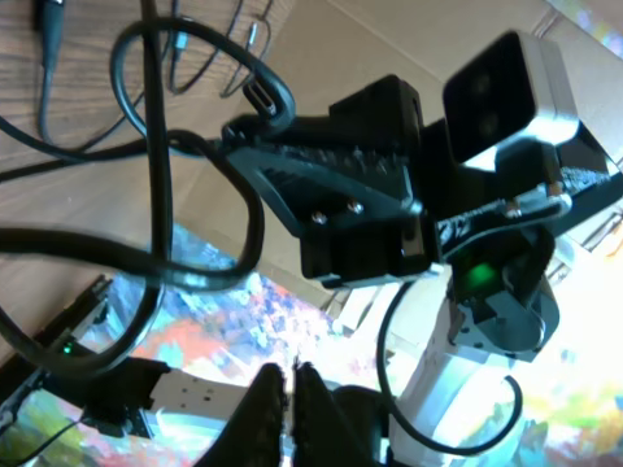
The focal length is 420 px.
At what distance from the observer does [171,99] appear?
17.21 inches

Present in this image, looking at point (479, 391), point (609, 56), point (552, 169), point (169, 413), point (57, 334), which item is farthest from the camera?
point (609, 56)

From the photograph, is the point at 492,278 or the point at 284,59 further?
the point at 284,59

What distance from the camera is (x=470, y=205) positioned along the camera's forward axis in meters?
0.191

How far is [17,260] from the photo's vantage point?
30.7cm

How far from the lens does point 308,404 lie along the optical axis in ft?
0.233

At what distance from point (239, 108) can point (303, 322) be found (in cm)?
55.1

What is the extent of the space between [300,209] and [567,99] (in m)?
0.114

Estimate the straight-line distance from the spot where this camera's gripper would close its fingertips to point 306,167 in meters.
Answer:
0.093

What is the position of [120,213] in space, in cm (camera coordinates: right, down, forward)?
(-23.1, -2.4, 49.9)

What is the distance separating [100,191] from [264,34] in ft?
1.389

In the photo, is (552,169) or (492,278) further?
(492,278)

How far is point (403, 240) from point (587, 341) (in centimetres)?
111.3

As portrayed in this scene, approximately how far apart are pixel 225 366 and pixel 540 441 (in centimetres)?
91.6

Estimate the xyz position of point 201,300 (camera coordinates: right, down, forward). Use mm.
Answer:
(-288, 174, 1092)

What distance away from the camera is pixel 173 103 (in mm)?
448

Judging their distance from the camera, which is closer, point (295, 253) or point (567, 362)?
point (295, 253)

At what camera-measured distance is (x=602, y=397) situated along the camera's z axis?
113.6 centimetres

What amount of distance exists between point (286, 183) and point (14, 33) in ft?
0.445

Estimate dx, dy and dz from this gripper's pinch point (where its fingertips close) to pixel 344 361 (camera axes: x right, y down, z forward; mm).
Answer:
(92, 306, 1033)

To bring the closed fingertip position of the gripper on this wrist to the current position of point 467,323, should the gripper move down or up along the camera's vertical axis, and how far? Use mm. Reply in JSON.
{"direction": "down", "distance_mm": 28}

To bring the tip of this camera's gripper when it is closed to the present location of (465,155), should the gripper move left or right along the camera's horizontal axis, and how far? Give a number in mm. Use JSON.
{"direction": "right", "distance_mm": 68}

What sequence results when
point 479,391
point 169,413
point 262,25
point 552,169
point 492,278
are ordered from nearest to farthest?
1. point 552,169
2. point 492,278
3. point 479,391
4. point 169,413
5. point 262,25

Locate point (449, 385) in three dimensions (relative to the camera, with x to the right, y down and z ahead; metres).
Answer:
(0.112, 0.124, 0.348)

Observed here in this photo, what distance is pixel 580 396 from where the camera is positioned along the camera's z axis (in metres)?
1.140

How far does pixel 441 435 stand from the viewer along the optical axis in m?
0.379

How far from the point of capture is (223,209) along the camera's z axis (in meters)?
0.988
